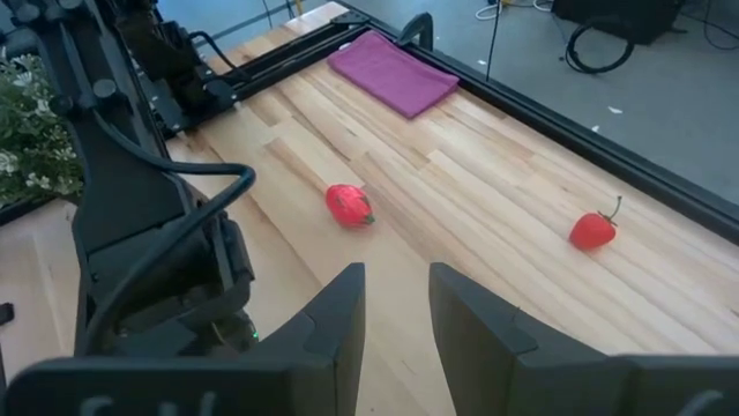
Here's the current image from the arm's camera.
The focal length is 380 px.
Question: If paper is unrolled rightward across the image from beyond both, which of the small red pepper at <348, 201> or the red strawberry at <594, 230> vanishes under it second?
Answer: the red strawberry

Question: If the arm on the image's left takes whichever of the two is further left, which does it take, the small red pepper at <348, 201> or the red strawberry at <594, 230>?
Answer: the small red pepper

